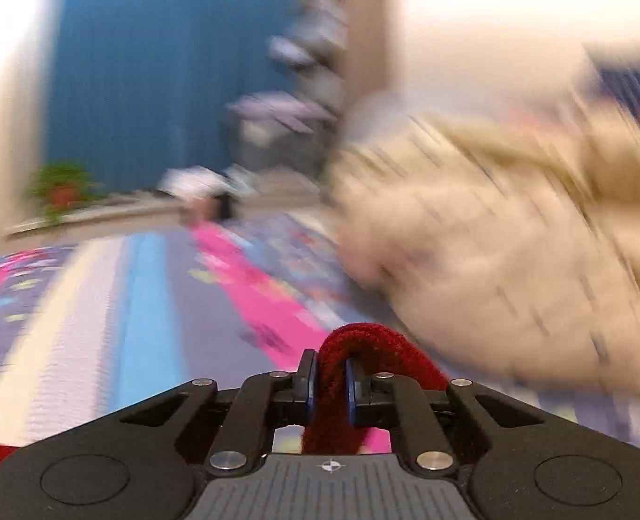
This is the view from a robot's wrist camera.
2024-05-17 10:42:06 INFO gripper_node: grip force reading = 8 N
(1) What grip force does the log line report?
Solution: The log line reports a grip force of 8 N.
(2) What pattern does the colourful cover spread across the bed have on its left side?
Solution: Wide coloured stripes
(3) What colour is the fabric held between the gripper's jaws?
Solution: Red
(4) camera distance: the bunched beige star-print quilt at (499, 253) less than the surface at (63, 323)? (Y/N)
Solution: Y
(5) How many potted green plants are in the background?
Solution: There is one potted green plant.
